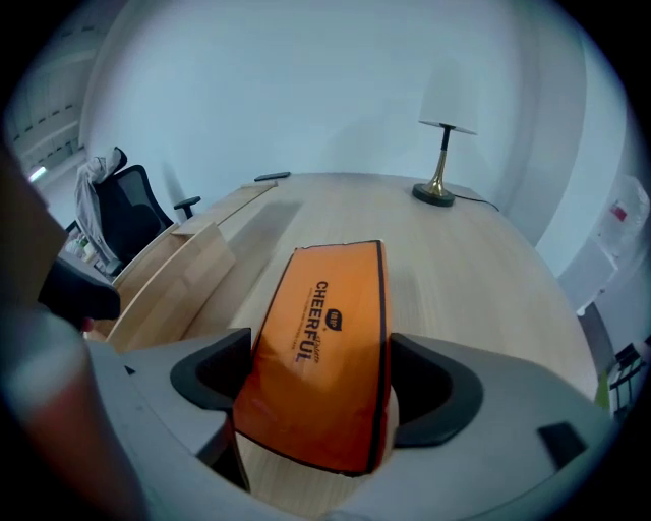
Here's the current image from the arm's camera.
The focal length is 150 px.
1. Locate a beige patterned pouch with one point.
Beige patterned pouch not visible
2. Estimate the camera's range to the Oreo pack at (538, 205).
Not in view
